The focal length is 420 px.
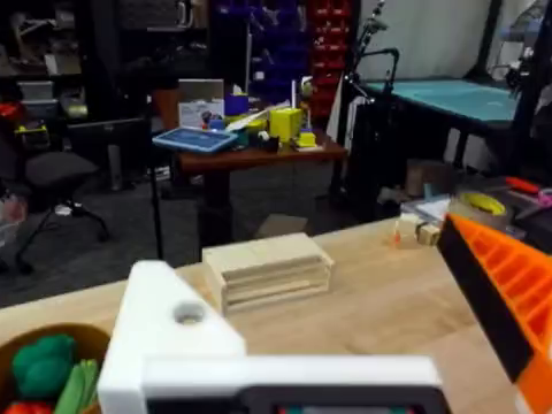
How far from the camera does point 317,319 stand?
60.9cm

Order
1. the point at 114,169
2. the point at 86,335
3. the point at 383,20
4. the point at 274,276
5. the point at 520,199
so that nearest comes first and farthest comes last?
the point at 86,335 → the point at 274,276 → the point at 520,199 → the point at 383,20 → the point at 114,169

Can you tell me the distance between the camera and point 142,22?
3.376 meters

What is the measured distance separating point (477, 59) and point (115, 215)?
2.720 meters

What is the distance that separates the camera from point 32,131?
2.618 meters

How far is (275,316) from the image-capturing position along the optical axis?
0.609 metres

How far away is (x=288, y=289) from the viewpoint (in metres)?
0.651

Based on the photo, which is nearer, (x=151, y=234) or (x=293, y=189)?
(x=151, y=234)

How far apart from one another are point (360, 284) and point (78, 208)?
2.429m

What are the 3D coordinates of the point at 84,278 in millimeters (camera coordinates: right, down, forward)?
(-1000, 375, 2116)

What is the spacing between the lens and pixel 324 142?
1.814 m

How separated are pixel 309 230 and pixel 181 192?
108.8cm

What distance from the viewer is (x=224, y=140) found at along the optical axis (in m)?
1.657

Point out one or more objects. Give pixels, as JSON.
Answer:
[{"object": "bare white holder", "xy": [169, 328]}]

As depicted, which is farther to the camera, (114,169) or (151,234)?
(114,169)

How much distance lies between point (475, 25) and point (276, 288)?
9.729 feet

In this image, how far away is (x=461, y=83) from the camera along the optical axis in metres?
2.727

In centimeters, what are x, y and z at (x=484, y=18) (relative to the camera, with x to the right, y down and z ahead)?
(138.8, -125.5, 292.1)
